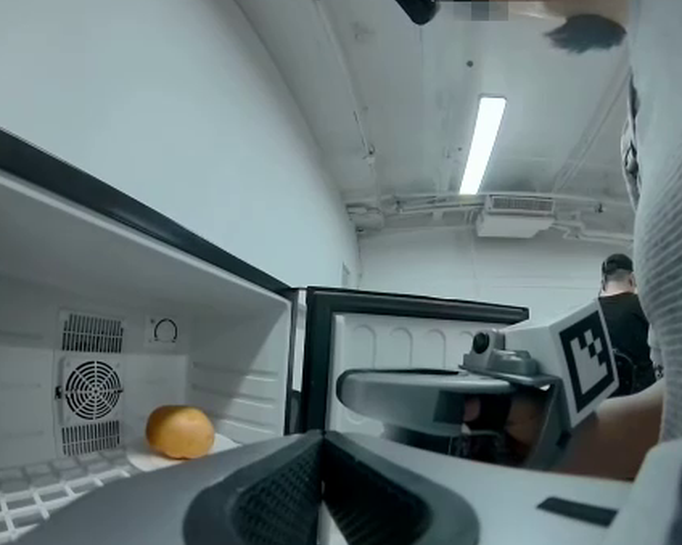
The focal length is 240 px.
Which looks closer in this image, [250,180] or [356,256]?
[250,180]

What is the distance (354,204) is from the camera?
3.30 metres

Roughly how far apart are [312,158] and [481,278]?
8.811 ft

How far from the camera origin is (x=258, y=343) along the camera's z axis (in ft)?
1.15

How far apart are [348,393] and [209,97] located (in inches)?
54.01

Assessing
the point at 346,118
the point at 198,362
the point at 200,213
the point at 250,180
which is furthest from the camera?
the point at 346,118

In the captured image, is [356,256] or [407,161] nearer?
[407,161]

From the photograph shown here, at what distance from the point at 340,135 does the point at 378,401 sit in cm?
256.1

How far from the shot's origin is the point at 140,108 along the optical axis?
622 millimetres

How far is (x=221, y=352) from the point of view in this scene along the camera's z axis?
0.36m

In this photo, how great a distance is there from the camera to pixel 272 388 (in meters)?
0.32

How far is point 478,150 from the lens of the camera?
1919 mm

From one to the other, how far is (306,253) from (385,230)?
2.14m

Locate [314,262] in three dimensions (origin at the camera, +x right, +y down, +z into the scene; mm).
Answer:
(-236, -89, 2174)

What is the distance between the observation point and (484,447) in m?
0.13

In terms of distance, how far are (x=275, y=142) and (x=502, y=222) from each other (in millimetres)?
2772

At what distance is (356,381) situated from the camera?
12.9cm

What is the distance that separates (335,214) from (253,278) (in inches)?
105.89

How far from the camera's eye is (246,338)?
0.35 meters

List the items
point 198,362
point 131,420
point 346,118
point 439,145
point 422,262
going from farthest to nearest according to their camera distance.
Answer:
point 422,262
point 439,145
point 346,118
point 198,362
point 131,420

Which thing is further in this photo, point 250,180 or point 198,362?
point 250,180

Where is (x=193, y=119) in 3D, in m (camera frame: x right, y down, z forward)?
(-0.609, -0.683, 0.871)

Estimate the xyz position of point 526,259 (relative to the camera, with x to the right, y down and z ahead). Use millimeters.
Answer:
(2639, -251, 3080)
